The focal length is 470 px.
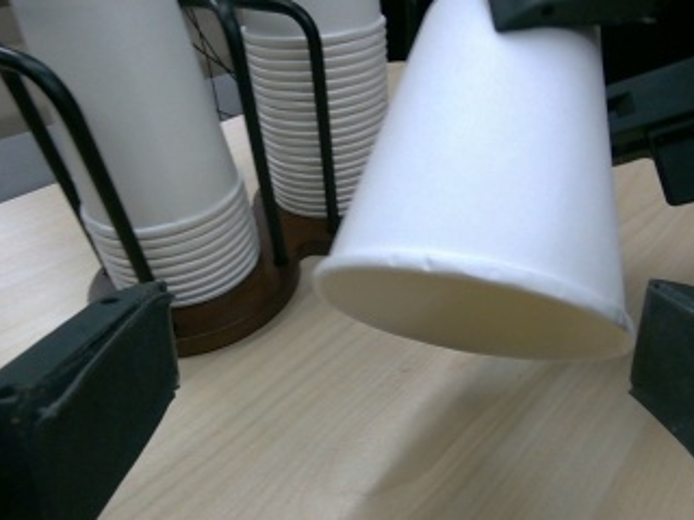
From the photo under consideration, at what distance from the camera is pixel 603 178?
103mm

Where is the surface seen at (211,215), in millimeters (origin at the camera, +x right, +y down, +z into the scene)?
(-58, -19, 207)

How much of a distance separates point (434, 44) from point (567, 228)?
6.2cm

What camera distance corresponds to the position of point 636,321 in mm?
210

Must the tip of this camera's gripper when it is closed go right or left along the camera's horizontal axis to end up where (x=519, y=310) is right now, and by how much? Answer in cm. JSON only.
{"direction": "right", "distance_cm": 2.0}

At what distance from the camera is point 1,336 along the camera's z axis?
0.771ft

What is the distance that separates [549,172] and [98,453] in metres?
0.09

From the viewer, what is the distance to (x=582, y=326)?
0.299 ft

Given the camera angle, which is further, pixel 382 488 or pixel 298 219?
pixel 298 219

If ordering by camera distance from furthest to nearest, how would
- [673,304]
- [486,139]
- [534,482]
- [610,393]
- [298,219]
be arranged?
[298,219]
[610,393]
[534,482]
[486,139]
[673,304]

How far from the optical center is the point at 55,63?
0.546 ft

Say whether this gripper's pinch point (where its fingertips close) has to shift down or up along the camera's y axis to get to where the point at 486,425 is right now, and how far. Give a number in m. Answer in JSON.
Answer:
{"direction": "down", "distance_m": 0.055}

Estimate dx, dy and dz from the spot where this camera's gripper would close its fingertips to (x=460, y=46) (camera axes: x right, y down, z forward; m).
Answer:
(0.014, -0.060, 0.001)

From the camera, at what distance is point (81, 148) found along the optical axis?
156mm

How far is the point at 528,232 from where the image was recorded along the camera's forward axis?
87mm

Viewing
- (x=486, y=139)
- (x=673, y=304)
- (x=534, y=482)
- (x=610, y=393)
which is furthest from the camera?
(x=610, y=393)

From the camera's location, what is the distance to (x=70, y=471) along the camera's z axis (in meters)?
0.06

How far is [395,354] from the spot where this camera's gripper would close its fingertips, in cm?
10.1

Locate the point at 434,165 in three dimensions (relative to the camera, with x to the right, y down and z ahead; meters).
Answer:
(0.019, -0.020, 0.098)

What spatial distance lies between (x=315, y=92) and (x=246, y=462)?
0.519 ft

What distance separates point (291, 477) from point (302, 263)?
12.4cm

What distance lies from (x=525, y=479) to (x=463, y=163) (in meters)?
0.12

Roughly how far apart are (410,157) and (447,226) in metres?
0.02

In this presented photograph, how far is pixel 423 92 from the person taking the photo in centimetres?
11.3

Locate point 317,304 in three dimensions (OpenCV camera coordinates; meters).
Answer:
(-0.014, 0.022, 0.237)

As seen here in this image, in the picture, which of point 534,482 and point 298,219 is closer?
point 534,482
